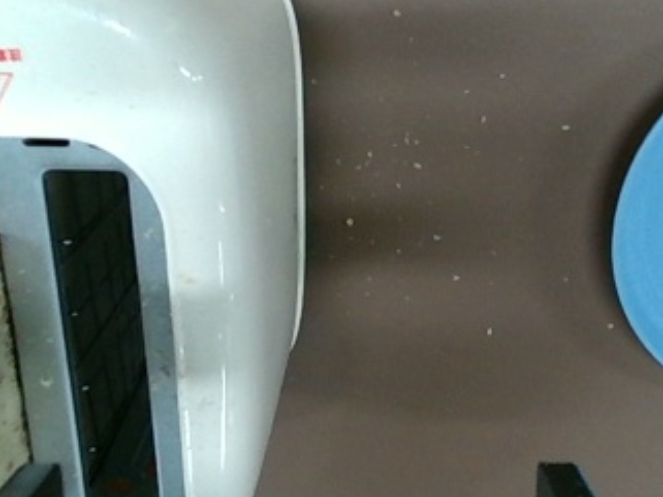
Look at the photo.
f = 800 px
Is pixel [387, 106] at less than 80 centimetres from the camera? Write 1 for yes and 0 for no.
1
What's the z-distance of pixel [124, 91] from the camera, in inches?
8.5 inches
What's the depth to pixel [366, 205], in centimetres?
39.8 centimetres
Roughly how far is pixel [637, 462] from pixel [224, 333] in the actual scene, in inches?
12.0 inches
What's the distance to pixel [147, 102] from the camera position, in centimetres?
21.7 centimetres
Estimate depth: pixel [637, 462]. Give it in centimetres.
45.3 centimetres
